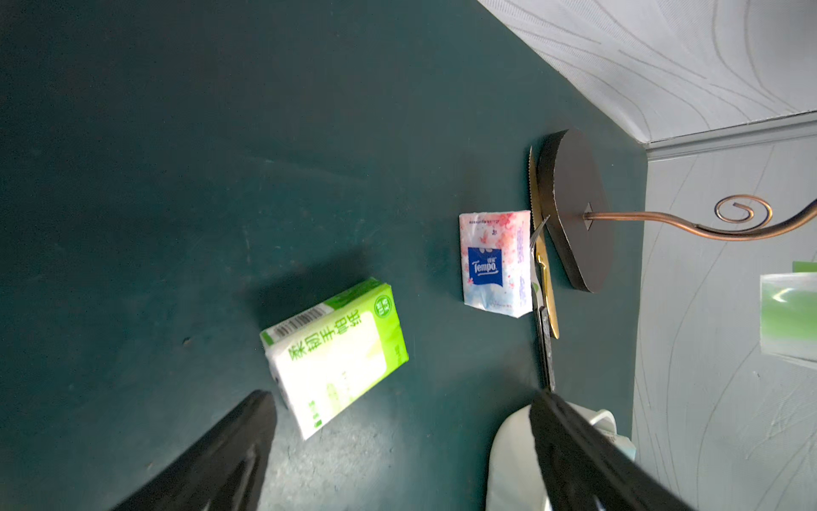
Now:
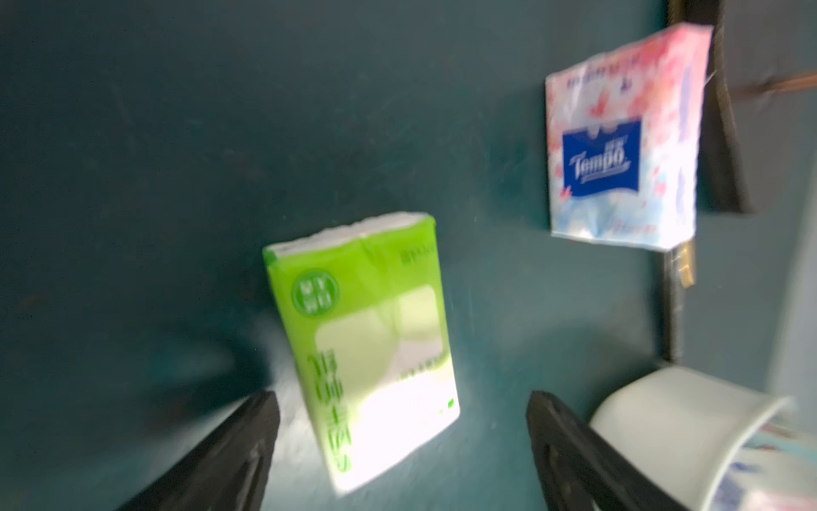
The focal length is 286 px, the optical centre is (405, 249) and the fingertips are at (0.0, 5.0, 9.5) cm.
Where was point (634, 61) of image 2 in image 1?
[497, 222]
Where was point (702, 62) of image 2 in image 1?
[527, 226]
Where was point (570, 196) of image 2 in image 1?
[472, 283]
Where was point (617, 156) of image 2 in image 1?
[492, 266]
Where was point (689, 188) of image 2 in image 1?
[527, 285]
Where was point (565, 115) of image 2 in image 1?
[469, 238]
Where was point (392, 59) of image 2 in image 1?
[377, 210]
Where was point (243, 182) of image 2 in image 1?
[298, 275]
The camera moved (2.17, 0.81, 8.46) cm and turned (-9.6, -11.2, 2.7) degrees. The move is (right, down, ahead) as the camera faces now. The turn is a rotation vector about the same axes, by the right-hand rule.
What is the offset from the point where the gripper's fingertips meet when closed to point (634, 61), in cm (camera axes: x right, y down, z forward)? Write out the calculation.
Same point in image 1: (497, 222)
Lens distortion: small
Corrected for the turn = (497, 222) rotated by (9.6, 11.2, -2.7) degrees = (566, 161)
Parallax in y = 161 - 61 = 100 px
Pixels from centre = 161 - 249 = -88 px
Depth = (focal length * move down - pixels from centre * move ahead) / parallax = (286 * 0.81 - (-88) * 8.46) / 100 = (231.66 - (-744.48)) / 100 = 976.14 / 100 = 9.8 cm
Right of the camera ≈ 7.9 cm
Down from the camera ≈ -6.0 cm
Offset = (right, down, depth) - fingertips = (7.9, -6.0, 9.8) - (0.0, 5.0, 9.5) = (7.9, -11.0, 0.3) cm
Would the fingertips close on that exact spot? no
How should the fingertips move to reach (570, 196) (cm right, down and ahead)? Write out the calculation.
Same point in image 1: (472, 283)
Lens distortion: small, but non-square pixels can throw off triangulation
Depth ≈ 13.9 cm
Right of the camera ≈ 8.0 cm
Down from the camera ≈ -2.4 cm
Offset = (right, down, depth) - fingertips = (8.0, -2.4, 13.9) - (0.0, 5.0, 9.5) = (8.0, -7.4, 4.4) cm
Would the fingertips close on that exact spot? no
